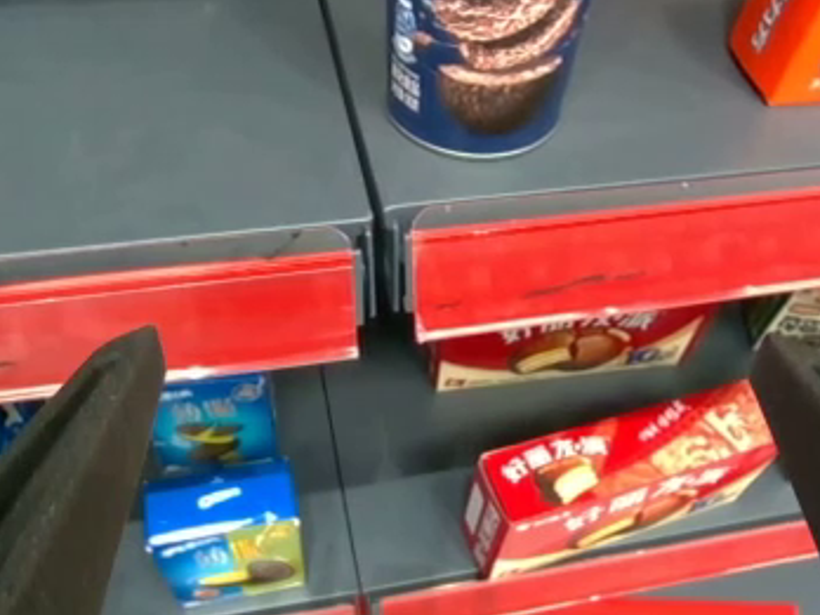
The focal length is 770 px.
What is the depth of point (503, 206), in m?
0.293
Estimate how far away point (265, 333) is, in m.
0.286
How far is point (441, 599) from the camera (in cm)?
63.6
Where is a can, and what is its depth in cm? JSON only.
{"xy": [484, 10], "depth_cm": 26.0}
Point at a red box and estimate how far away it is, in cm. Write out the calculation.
Position in the image: (644, 340)
Opposite edges: (431, 363), (701, 333)
Size in the image = √((701 - 431)² + (363 - 333)²) = 272 px
Actual size ≈ 27.2 cm
Distance = focal length · actual size / size in the image = 770 · 27.2 / 272 = 77.0 cm
